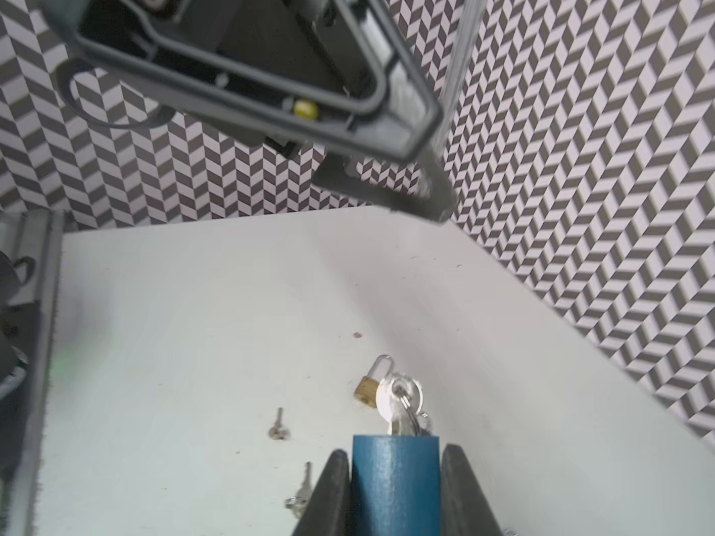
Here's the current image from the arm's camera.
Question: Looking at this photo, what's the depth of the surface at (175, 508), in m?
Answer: 0.297

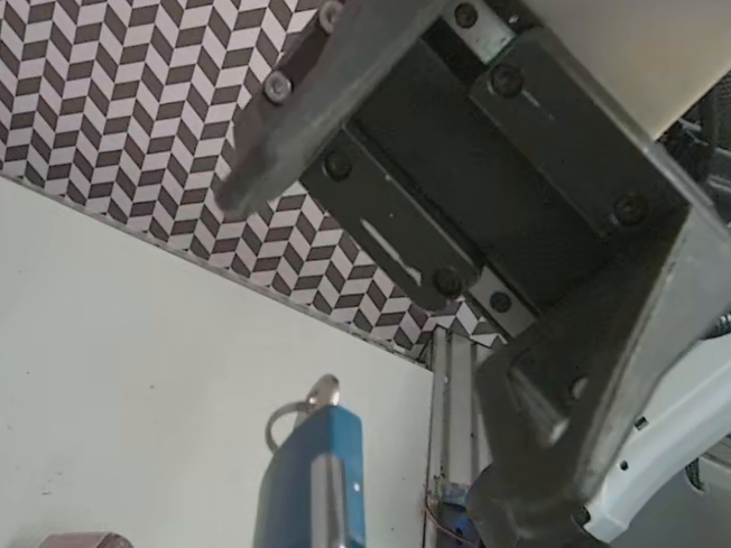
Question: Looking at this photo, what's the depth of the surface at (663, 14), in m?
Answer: 0.168

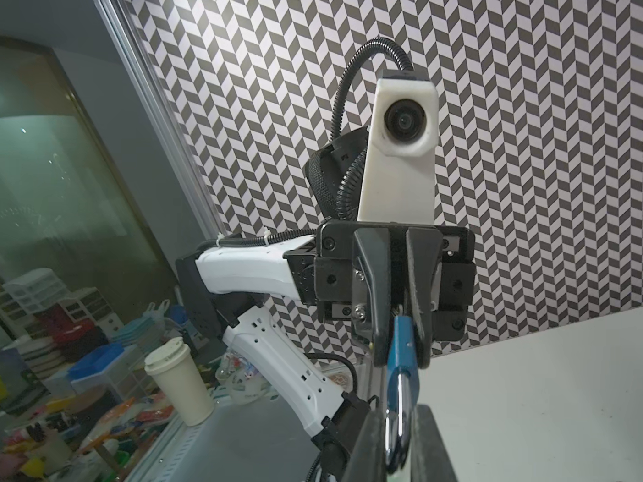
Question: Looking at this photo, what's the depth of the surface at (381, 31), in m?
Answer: 0.560

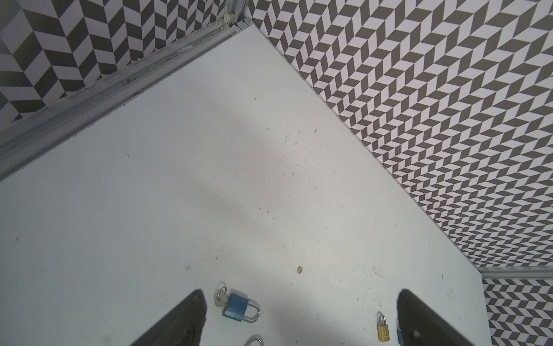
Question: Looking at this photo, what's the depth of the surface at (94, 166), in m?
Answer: 0.213

